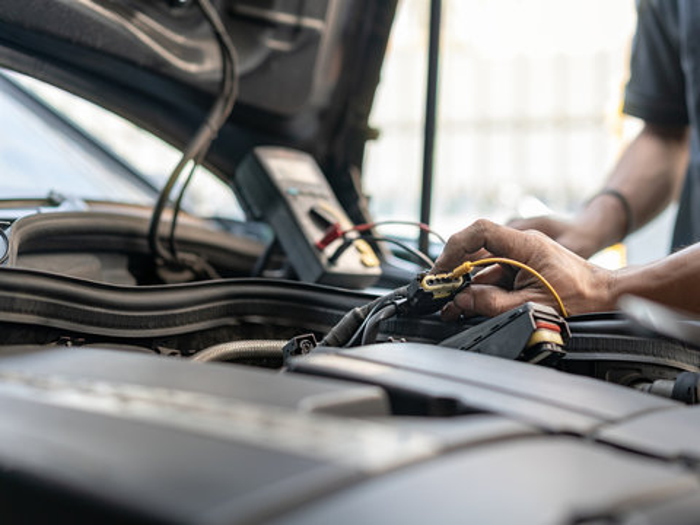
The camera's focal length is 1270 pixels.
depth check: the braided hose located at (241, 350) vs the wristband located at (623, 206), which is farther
wristband
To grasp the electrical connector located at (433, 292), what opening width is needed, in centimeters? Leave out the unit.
3.2
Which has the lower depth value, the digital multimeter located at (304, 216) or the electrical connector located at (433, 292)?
electrical connector
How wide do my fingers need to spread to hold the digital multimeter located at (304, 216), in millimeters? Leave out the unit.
81
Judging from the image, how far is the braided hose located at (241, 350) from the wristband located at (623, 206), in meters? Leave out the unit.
0.762
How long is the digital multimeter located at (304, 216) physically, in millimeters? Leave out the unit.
193
